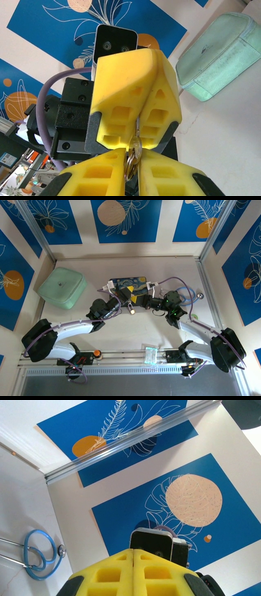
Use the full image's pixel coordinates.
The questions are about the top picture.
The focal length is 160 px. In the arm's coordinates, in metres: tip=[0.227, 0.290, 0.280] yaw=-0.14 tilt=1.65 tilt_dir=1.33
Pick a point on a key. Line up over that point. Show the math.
Key: at (136, 147)
Spot straight below the gripper: (132, 155)
Gap right in the picture ~ 0.013 m
Gap up in the picture ~ -0.010 m (as if seen from straight overhead; perspective puts the point's pixel above the landing spot)
Picture right, in the arm's axes = (cos(yaw), sin(yaw)) = (cos(-0.14), sin(-0.14)) = (0.990, -0.140)
Picture up, in the arm's axes = (-sin(yaw), cos(yaw)) = (0.140, 0.990)
Move = gap right * picture right + gap up * picture up = 0.013 * (0.990, -0.140) + (-0.010) * (0.140, 0.990) = (0.011, -0.012) m
New position = tip + move = (0.227, 0.290) + (0.011, -0.012) = (0.238, 0.278) m
Distance to move = sqrt(0.011**2 + (-0.012)**2) = 0.016 m
Lined up before the move (within 0.02 m)? 0.016 < 0.02, so yes
